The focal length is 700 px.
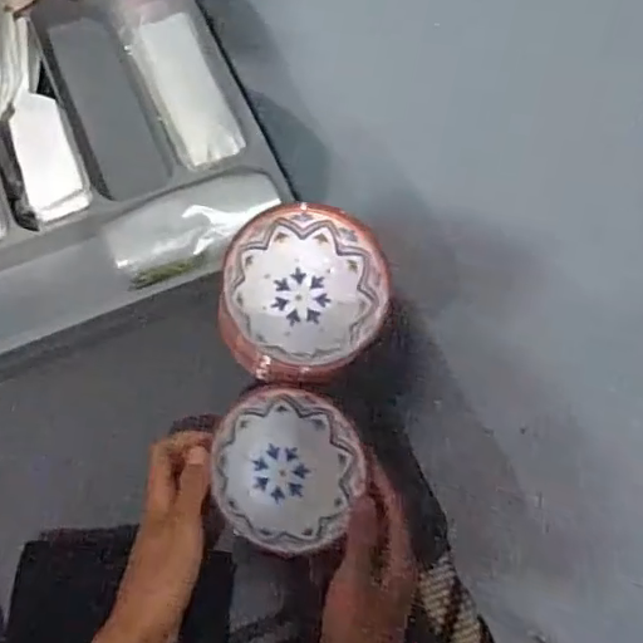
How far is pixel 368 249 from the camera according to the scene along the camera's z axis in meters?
0.53

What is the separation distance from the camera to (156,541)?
1.555 ft

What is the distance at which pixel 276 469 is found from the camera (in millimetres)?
580

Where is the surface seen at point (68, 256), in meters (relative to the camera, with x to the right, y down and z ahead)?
(-0.226, -0.058, 0.587)

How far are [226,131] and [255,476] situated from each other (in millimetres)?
298

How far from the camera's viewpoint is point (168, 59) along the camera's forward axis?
61.8 cm

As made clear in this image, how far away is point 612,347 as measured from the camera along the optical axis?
448mm

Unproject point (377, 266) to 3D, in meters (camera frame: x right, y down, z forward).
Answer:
(0.035, -0.043, 0.524)

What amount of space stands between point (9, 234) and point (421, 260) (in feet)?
1.17

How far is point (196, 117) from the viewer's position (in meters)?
0.61

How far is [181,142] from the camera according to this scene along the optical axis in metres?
0.60

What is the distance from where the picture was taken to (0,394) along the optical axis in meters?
0.59

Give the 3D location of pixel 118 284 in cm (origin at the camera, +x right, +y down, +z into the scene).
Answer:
(-18.0, -3.3, 58.8)

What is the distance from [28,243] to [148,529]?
0.27 m

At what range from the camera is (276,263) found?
0.55 metres
